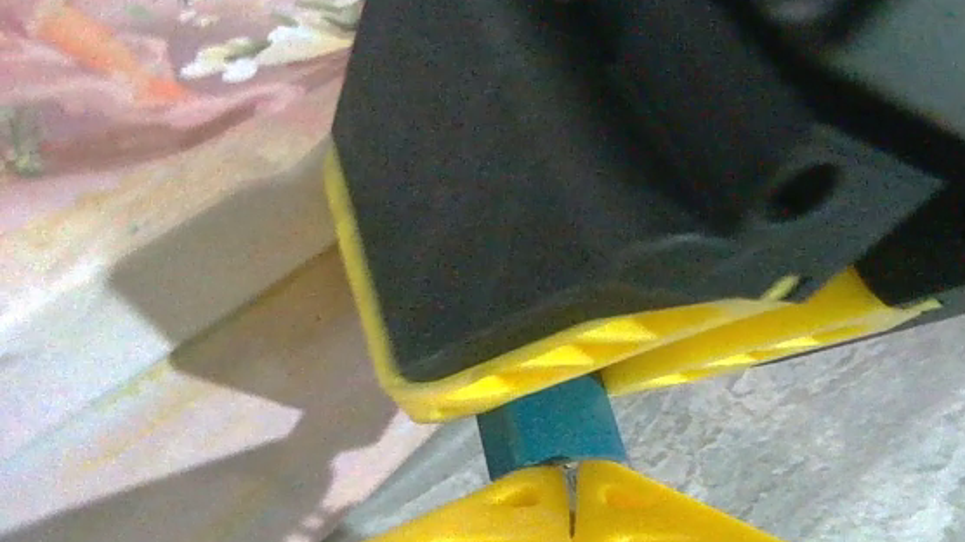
In the plane perpendicular to the gripper's axis, the tool must move to align with the tiny blue padlock seen at column 551, row 428 by 0.003 m to the left and 0.011 m up.
The estimated depth of the tiny blue padlock seen at column 551, row 428 from the camera is 0.091 m.
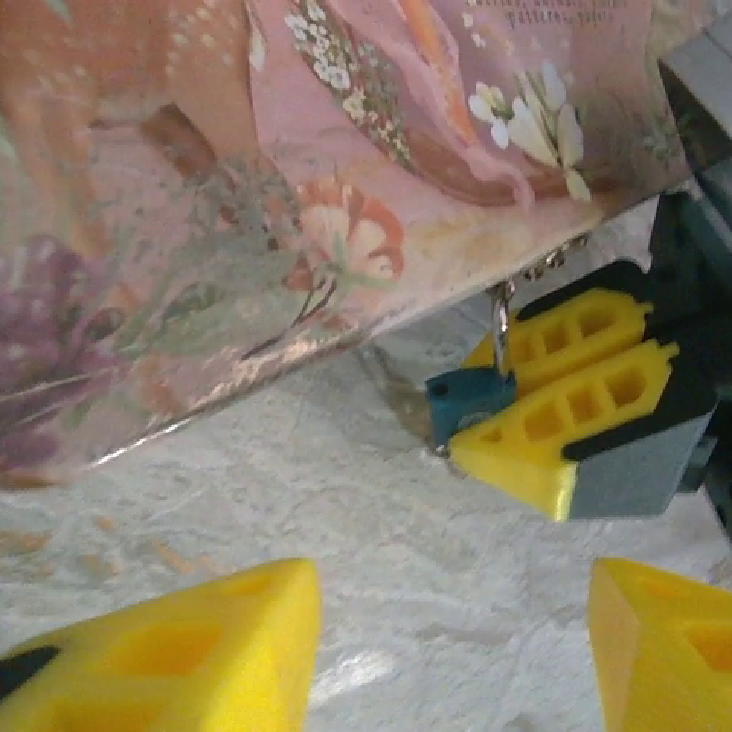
The estimated depth of the padlock seen at column 464, row 403 from the camera is 0.162 m.
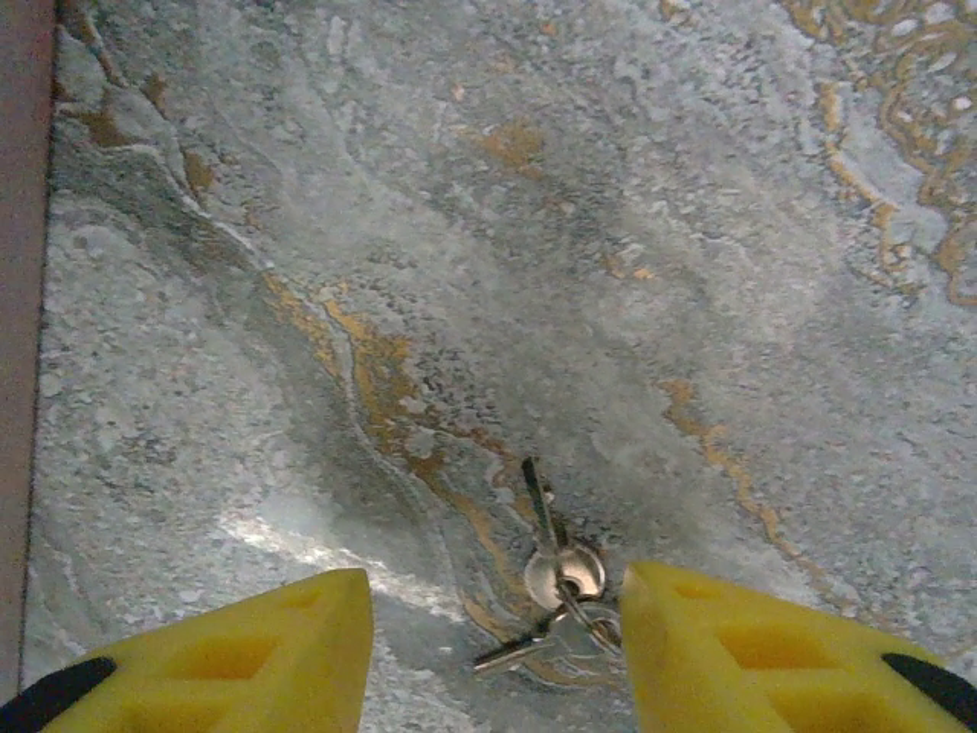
The estimated depth of the keys seen at column 557, row 588 from the camera is 0.108 m.
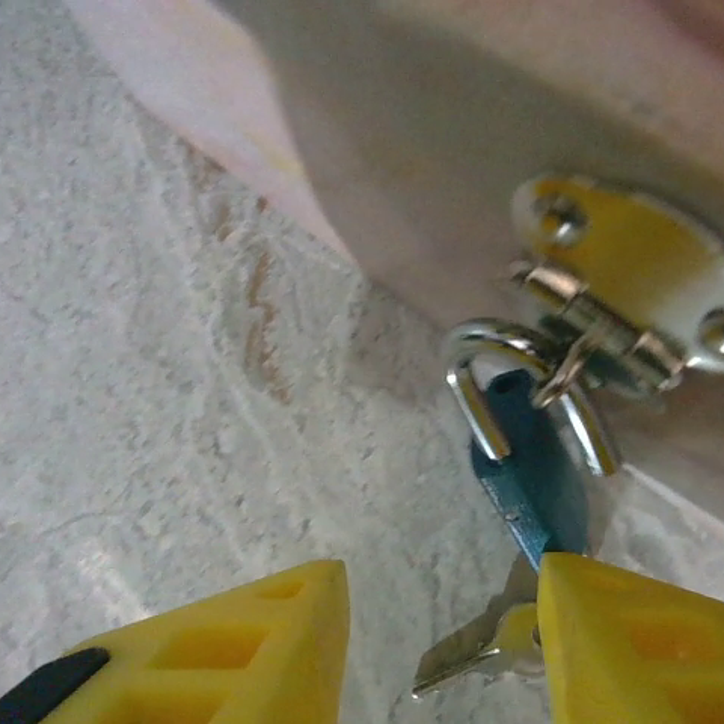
The estimated depth of the blue padlock seen at column 533, row 468 from the camera is 0.098 m.
